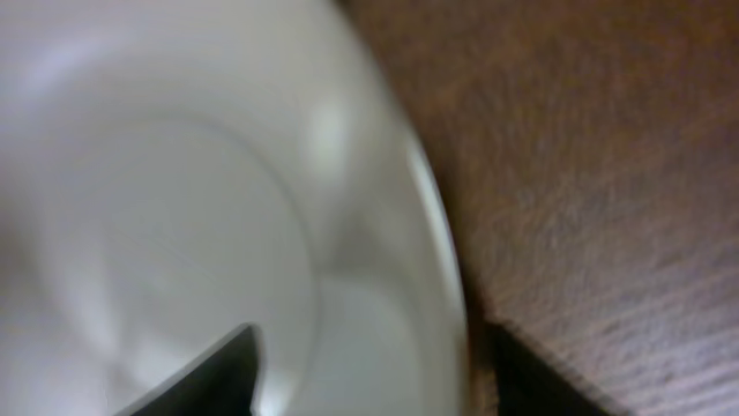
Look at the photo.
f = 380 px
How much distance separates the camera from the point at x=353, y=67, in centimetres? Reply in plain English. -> The distance between the lens and the point at x=353, y=67 is 10.7 cm.
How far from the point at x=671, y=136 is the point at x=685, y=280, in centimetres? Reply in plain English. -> In the real scene, the point at x=685, y=280 and the point at x=671, y=136 are separated by 3.4 cm, point to point.
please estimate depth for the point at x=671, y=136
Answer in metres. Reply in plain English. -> From the viewpoint of this photo, the point at x=671, y=136 is 0.088 m away.
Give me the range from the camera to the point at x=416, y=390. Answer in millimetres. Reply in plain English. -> Seen from the camera, the point at x=416, y=390 lies at a depth of 108 mm.
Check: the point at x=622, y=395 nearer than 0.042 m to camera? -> No.
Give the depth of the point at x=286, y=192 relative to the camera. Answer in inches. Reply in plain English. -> The distance between the lens and the point at x=286, y=192 is 4.6 in.
